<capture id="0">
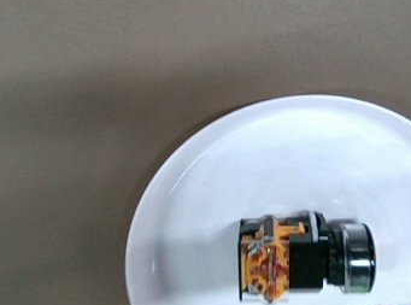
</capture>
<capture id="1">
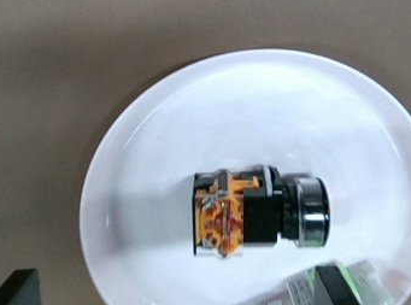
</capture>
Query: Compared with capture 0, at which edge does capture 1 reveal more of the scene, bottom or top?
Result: bottom
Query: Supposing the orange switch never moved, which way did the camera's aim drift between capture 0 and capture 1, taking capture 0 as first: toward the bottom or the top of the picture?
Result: the bottom
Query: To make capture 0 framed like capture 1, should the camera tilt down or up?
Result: down
